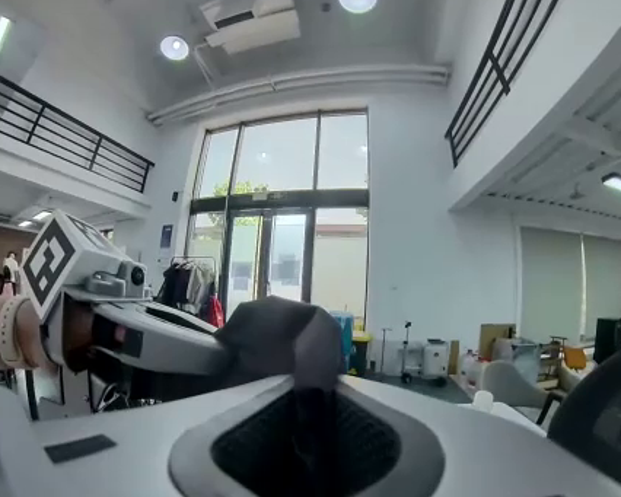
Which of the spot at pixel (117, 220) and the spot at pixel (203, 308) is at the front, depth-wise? The spot at pixel (203, 308).
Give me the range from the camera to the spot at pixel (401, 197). That's 9.8 feet.
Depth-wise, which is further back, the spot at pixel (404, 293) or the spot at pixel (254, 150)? The spot at pixel (254, 150) is farther.
